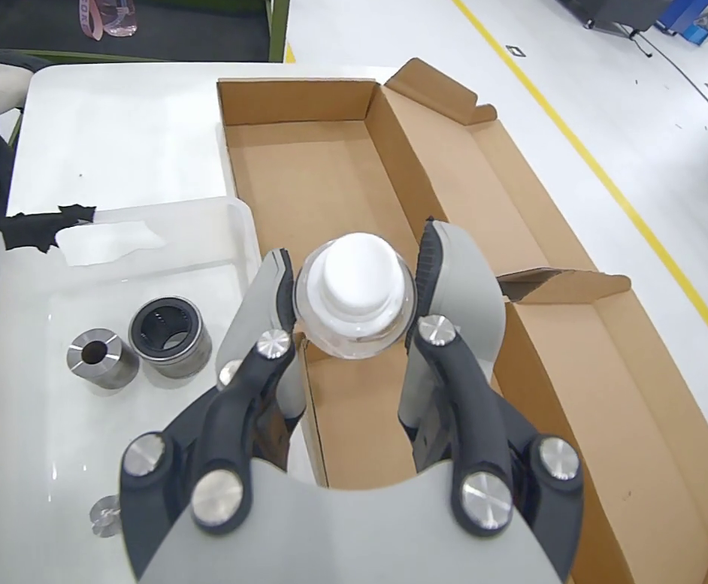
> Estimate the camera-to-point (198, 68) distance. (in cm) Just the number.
49.0
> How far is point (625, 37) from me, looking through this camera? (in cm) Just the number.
258.1
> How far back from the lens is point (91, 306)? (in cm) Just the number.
33.9
